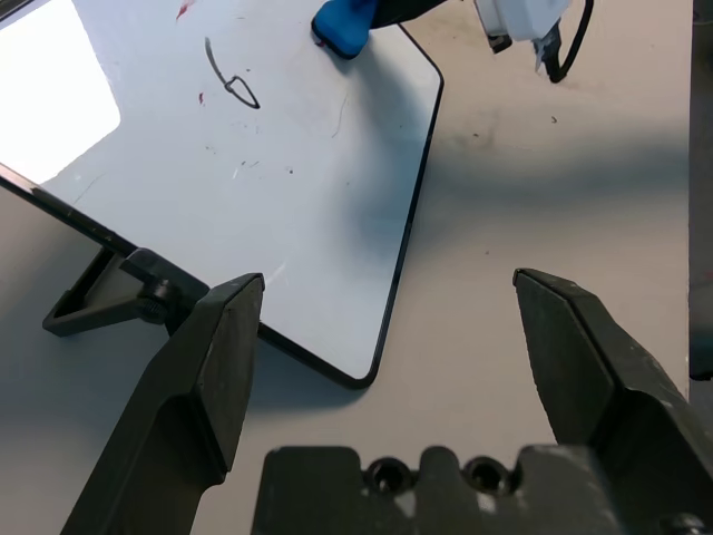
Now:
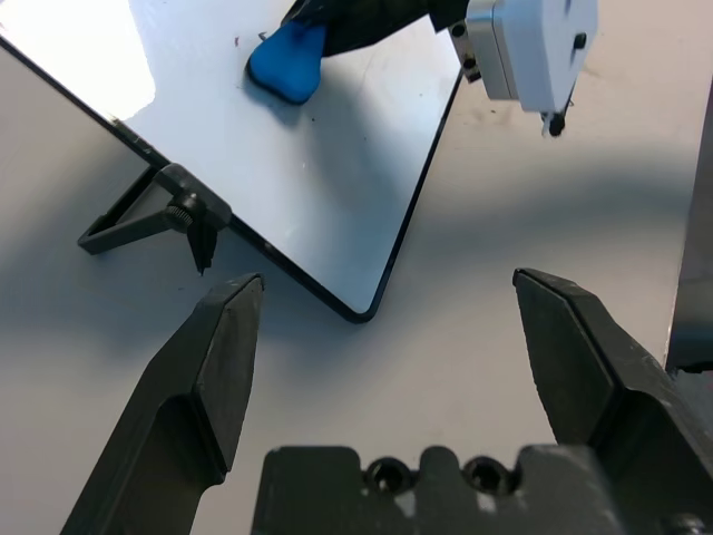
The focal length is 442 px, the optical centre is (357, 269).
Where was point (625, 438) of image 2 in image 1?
on the gripper
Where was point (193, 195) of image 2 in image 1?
[165, 282]
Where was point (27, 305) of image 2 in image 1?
out of view
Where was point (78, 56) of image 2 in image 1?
[19, 139]
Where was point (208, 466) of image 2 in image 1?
on the gripper
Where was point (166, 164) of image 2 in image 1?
[132, 250]
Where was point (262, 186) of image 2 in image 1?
[242, 256]
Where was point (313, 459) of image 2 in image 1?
on the gripper
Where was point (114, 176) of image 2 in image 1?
[79, 243]
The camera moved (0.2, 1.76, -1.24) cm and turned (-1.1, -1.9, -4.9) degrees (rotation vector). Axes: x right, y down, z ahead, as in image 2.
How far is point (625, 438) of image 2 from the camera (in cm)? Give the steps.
Same point in image 1: it moves with the camera, so can't triangulate
Depth ≈ 7.3 cm
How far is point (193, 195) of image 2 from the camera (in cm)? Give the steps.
Same point in image 1: (165, 282)
Lens distortion: small
With the camera's turn undone = (165, 282) rotated by (1.1, 1.9, 4.9) degrees = (182, 258)
Parallax in y = 258 − 195 = 63 px
Pixels from centre = 258 − 269 = -11 px
Depth = (focal length × move down − pixels from centre × move ahead) ÷ parallax = (442 × 1.76 − (-11) × (-1.24)) ÷ 63 = (777.92 − 13.64) ÷ 63 = 764.28 ÷ 63 = 12.1 cm
